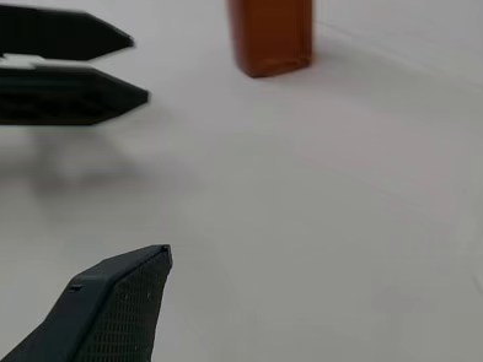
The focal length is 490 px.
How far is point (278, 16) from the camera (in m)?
0.334
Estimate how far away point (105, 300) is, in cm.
7.1
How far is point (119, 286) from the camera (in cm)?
7.5
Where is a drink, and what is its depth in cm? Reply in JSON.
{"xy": [272, 9], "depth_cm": 33.0}
